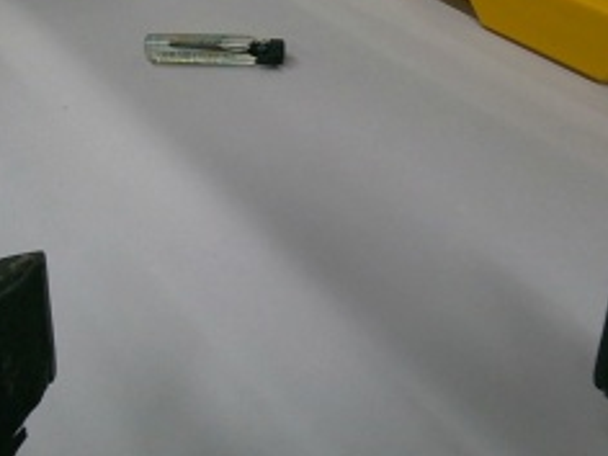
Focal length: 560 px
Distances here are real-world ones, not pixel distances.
pixel (27, 284) → pixel (361, 297) length: 0.087 meters
lens-to-pixel (426, 248) distance: 0.156 meters
pixel (395, 11) z distance from camera: 0.225 meters
depth order pixel (27, 284) vs pixel (441, 220) - farther: pixel (441, 220)
camera depth of pixel (361, 297): 0.147 meters
est. distance pixel (395, 11) to pixel (555, 351): 0.147 meters
pixel (47, 410) z distance from camera: 0.130 meters
